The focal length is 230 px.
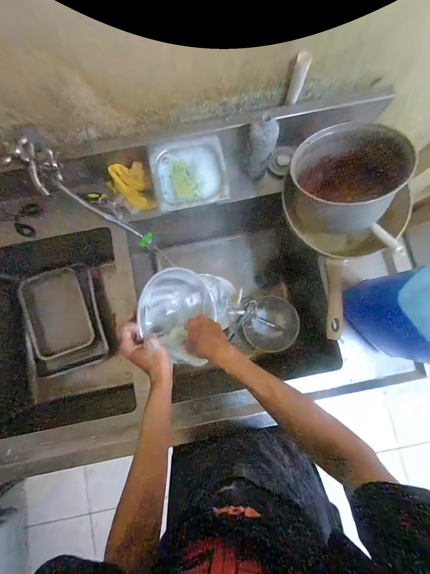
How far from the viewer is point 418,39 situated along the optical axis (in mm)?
679

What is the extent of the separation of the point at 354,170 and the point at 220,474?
722 millimetres

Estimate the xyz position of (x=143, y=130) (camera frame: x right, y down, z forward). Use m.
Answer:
(-0.177, -0.385, 0.571)

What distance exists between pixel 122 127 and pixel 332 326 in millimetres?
669

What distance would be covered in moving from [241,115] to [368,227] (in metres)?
0.419

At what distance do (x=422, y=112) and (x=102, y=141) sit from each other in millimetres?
1015

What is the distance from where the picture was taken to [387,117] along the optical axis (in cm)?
81.8

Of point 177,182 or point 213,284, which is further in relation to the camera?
point 213,284

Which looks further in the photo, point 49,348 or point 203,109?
point 49,348

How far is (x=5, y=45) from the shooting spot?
0.450 m

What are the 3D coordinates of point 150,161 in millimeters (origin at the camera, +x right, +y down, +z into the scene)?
(-155, -304, 560)

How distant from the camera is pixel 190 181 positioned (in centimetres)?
56.7

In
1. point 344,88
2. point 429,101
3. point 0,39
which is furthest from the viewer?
point 429,101

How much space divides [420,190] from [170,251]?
4.045 feet

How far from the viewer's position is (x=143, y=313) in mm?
501

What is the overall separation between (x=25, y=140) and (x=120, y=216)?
23.6 cm

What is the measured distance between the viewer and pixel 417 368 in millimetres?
590

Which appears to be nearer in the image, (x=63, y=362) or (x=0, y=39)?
(x=0, y=39)

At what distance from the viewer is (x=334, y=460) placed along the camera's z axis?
1.005 ft

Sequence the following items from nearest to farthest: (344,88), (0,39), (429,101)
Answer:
(0,39)
(344,88)
(429,101)

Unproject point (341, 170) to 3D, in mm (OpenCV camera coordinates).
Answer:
(319, -293, 584)

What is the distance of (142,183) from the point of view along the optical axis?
24.49 inches

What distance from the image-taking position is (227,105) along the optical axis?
0.554 m
